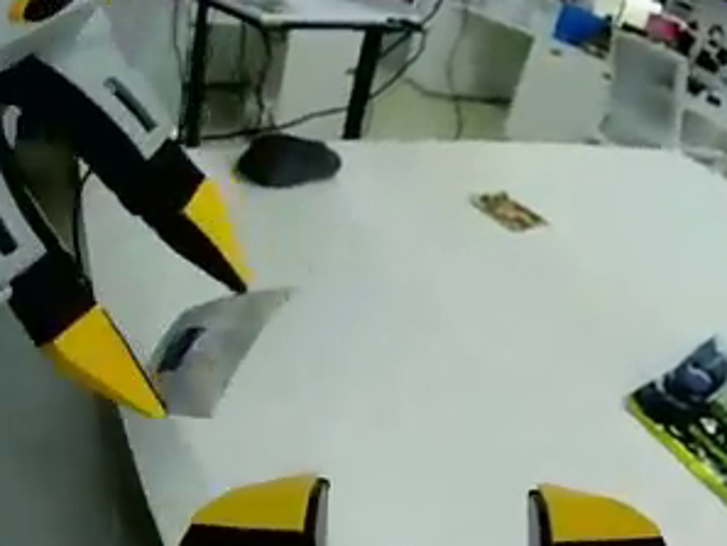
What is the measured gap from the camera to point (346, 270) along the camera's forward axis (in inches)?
14.33

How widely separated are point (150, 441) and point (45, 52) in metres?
0.169

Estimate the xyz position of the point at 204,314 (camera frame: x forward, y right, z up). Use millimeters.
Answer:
(206, -66, -17)

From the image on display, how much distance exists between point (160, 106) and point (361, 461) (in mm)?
179

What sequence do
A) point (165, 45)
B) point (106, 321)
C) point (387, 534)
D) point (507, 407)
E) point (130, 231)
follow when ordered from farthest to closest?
point (165, 45) → point (130, 231) → point (507, 407) → point (387, 534) → point (106, 321)

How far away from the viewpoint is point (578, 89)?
2432 millimetres

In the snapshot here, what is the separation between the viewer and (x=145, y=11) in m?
1.375

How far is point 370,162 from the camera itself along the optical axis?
0.528 meters

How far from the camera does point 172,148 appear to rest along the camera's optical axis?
7.31 inches

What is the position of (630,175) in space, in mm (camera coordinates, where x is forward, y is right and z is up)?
(719, 412, 151)

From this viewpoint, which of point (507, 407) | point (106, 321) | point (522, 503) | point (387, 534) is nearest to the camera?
point (106, 321)

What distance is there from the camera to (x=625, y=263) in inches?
18.29

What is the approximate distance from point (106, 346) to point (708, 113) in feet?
9.015

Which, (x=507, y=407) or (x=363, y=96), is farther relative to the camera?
(x=363, y=96)

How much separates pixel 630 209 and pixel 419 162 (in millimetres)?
284

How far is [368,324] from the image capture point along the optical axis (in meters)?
0.320

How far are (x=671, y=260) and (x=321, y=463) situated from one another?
1.494 feet

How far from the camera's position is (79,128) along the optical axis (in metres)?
0.165

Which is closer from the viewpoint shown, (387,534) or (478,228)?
(387,534)

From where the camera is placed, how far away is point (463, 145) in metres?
0.639

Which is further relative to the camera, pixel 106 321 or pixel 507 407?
pixel 507 407

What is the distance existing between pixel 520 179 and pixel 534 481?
1.385 feet

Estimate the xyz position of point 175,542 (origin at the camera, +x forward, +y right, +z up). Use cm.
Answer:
(18.1, -7.9, -10.9)
